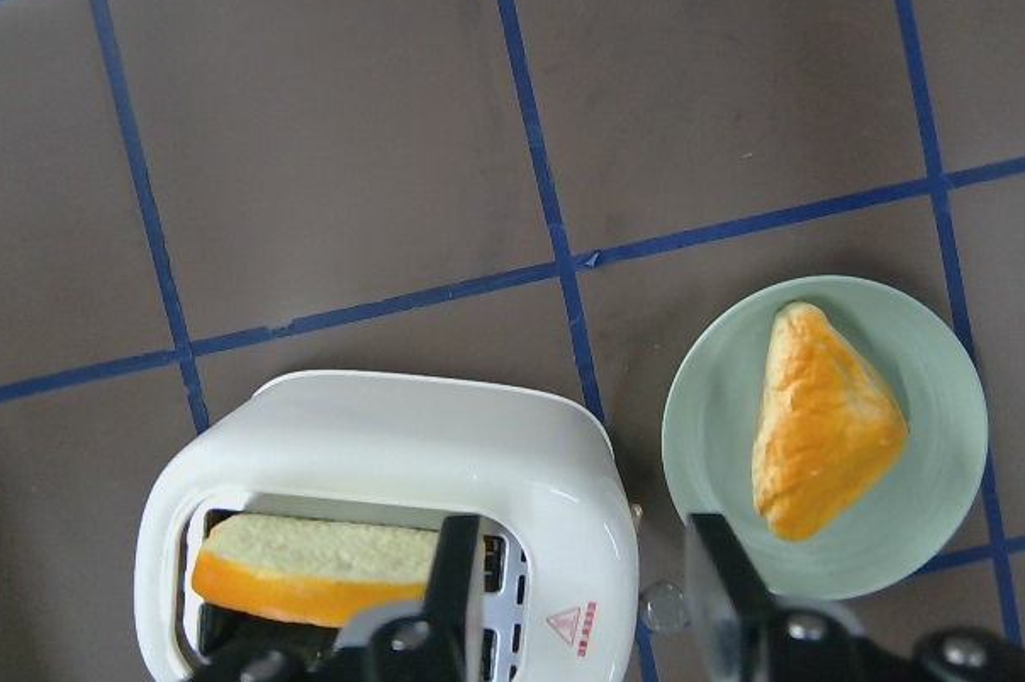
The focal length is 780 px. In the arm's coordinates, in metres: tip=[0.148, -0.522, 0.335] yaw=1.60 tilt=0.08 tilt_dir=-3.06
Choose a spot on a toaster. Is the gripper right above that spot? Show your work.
Toaster: pixel (330, 445)
Spot straight below the gripper: (548, 357)
Offset right in the image ~ -0.102 m
Offset up in the image ~ -0.020 m
Image right, in the arm's axes = (cos(yaw), sin(yaw)) = (cos(1.60), sin(1.60)) = (-0.029, 1.000)
Image up, in the arm's axes = (-sin(yaw), cos(yaw)) = (-1.000, -0.029)
Move = offset right * image right + offset up * image up = -0.102 * (-0.029, 1.000) + (-0.020) * (-1.000, -0.029) = (0.023, -0.101) m
New position = tip + move = (0.148, -0.522) + (0.023, -0.101) = (0.171, -0.623) m
Distance to move = sqrt(0.023**2 + (-0.101)**2) = 0.104 m
Lined up (within 0.02 m)? 0.104 >= 0.02, so no
